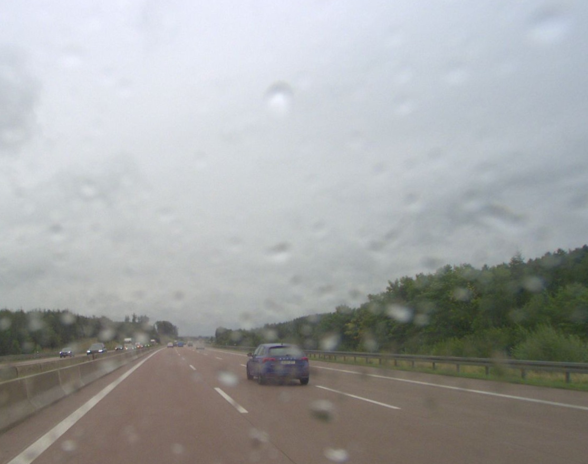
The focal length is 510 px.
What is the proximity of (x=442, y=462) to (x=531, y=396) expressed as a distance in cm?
936

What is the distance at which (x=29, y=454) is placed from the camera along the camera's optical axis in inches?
232

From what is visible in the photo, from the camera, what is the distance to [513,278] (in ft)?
241

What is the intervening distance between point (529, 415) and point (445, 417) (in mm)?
1714

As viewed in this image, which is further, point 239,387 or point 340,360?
point 340,360

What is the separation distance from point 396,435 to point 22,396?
23.6ft

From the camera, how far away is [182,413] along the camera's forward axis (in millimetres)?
10166

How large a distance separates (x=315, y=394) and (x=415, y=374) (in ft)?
33.7

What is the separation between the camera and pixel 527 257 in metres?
74.9

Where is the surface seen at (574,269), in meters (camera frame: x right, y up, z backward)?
(31.49, -5.30, -71.55)

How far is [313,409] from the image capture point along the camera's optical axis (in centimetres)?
1115

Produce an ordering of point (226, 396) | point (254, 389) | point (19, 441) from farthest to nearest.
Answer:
point (254, 389) > point (226, 396) > point (19, 441)

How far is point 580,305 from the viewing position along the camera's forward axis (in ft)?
149

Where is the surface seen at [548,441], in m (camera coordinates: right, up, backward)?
(3.62, -3.09, -8.31)

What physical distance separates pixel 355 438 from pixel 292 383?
10740 millimetres

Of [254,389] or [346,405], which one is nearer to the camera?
[346,405]

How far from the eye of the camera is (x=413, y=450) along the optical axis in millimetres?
7229

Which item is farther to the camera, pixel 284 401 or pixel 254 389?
pixel 254 389

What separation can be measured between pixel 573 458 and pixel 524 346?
925 inches

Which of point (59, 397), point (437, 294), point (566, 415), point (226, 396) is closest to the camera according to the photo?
point (566, 415)

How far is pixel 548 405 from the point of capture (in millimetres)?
12824

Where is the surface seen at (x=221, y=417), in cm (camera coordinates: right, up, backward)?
(-140, -354, -959)

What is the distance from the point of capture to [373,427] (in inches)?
354
